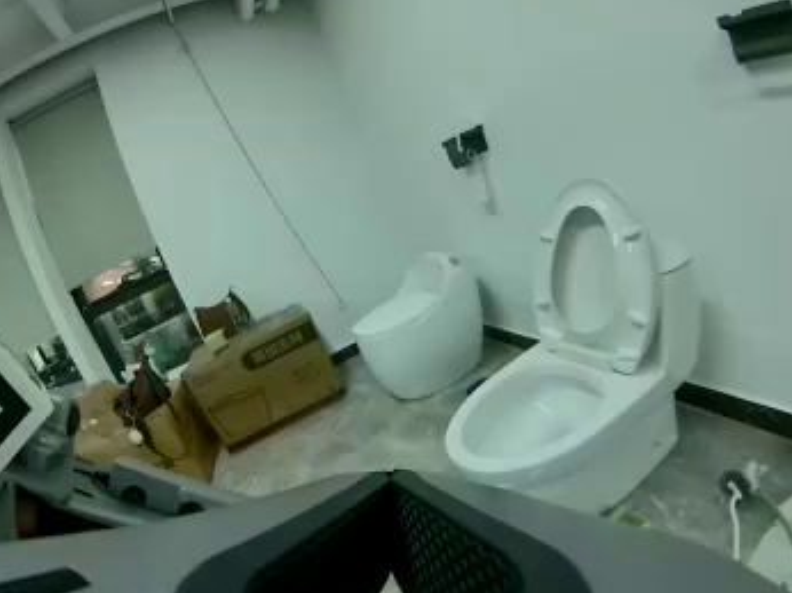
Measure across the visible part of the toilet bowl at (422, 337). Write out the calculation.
True size ≈ 67.1 cm
Edges: (377, 380), (474, 282)
Size in the image = √((474 − 377)² + (380 − 282)²) = 138 px
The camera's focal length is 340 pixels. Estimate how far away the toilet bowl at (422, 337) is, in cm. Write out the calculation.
Depth = focal length × true size / size in the image = 340 × 67.1 / 138 = 165.3 cm
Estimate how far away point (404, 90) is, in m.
1.660
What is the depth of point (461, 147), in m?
1.366
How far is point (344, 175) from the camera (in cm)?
234.8
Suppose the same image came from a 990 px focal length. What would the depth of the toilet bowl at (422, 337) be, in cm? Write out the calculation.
Depth = focal length × true size / size in the image = 990 × 67.1 / 138 = 481.4 cm
